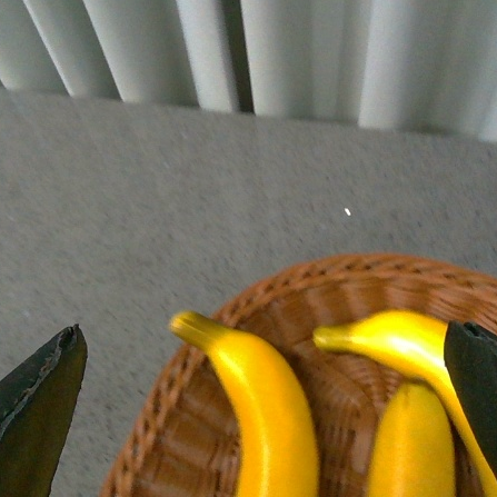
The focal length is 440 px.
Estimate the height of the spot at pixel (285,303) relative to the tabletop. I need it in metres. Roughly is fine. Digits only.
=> 0.05
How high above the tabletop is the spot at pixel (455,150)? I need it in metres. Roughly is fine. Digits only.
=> 0.00
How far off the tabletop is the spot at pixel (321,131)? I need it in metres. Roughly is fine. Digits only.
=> 0.00
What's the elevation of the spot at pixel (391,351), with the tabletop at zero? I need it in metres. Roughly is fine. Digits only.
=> 0.04
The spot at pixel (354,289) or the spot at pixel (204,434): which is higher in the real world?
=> spot at pixel (354,289)
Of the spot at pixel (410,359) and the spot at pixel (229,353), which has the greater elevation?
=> spot at pixel (229,353)
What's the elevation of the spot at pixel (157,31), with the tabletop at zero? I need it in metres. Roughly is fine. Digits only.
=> 0.07
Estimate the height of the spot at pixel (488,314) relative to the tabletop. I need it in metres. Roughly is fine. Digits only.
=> 0.06
